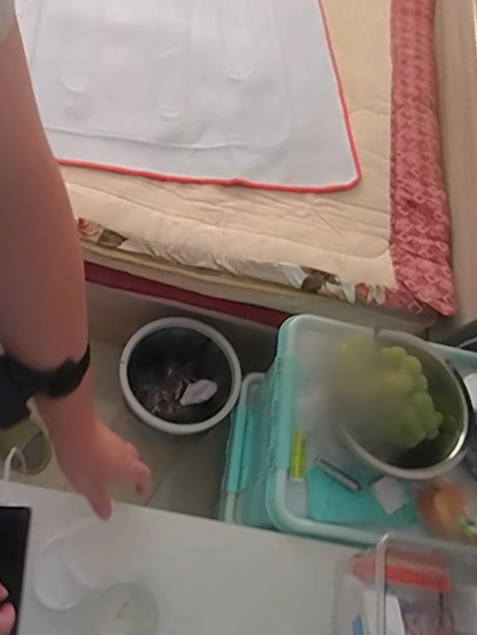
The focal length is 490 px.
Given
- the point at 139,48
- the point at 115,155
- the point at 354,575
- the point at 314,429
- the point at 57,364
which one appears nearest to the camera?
the point at 57,364

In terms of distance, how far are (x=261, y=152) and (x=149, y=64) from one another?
1.069 feet

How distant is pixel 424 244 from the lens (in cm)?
103.3

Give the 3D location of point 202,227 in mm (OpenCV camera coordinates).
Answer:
(-71, -164, 952)

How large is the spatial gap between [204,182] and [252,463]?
0.56 metres

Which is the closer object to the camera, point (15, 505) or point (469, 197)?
point (15, 505)

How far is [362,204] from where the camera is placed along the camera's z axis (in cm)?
107.7

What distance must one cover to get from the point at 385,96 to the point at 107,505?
45.18 inches

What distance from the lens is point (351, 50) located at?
52.86 inches

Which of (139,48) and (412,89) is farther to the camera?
(412,89)

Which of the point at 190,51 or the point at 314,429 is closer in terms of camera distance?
the point at 314,429

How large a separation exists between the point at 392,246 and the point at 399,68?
0.56 metres

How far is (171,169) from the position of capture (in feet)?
3.35

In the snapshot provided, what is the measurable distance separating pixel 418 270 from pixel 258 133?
462mm

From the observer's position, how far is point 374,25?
1.43 m

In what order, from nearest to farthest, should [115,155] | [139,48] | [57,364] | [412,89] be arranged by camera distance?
[57,364] → [115,155] → [139,48] → [412,89]

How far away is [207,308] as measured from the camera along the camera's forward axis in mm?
967

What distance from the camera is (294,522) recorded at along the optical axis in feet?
2.10

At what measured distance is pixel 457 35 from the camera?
1.48 m

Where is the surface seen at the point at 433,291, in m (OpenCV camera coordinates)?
(0.345, -0.040, 0.946)

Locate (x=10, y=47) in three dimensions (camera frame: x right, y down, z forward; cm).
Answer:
(-12.9, -15.1, 28.5)

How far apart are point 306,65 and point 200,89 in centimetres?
29.3

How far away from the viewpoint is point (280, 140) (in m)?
1.16
